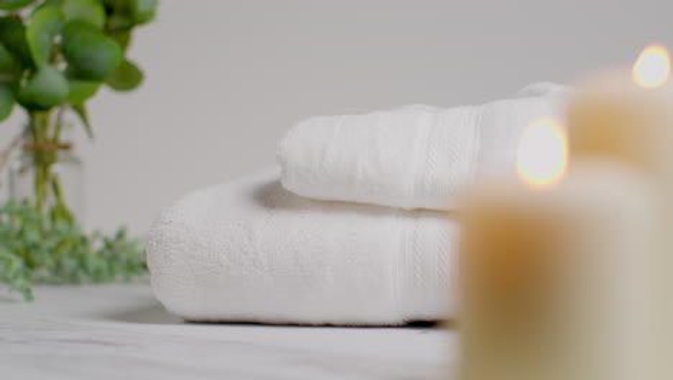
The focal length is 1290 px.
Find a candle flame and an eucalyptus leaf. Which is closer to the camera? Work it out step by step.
Candle flame: pixel (542, 153), depth: about 54.0 cm
Eucalyptus leaf: pixel (43, 33), depth: about 101.6 cm
Compare the depths: 54.0 < 101.6
Closer to the camera: candle flame
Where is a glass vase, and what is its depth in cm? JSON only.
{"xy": [48, 179], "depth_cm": 111.5}
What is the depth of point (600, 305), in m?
0.53
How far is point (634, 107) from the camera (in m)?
0.56
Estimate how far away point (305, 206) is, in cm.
81.2
